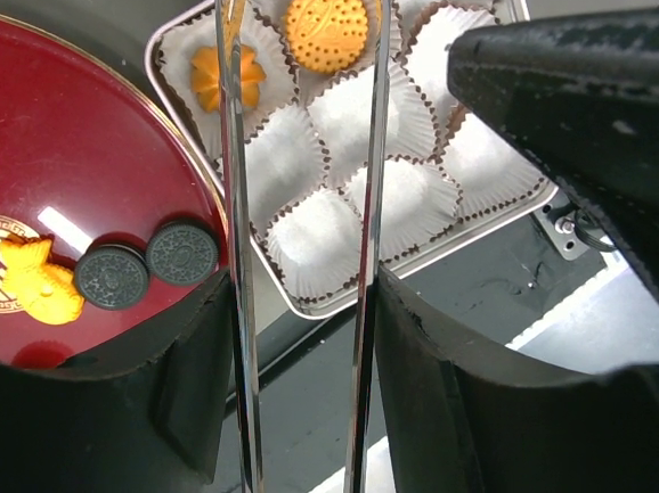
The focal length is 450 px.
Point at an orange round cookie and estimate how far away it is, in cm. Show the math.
Location: (325, 25)
Opposite edges: (285, 27), (367, 27)
Size in pixels = 367 - 285 = 82 px
Actual size ~ 4.6 cm
Distance = focal length * actual size / size in pixels = 450 * 4.6 / 82 = 25.2 cm
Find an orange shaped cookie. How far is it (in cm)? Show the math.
Location: (41, 287)
Opposite edges: (21, 241), (56, 325)
Size in pixels = sqrt((56 - 21)**2 + (325 - 241)**2) = 91 px
Actual size ~ 5.7 cm
Distance = focal length * actual size / size in pixels = 450 * 5.7 / 91 = 28.2 cm
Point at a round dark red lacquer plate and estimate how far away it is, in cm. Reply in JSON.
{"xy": [49, 148], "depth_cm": 26.1}
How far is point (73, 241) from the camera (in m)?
0.283
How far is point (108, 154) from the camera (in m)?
0.267
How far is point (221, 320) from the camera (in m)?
0.122
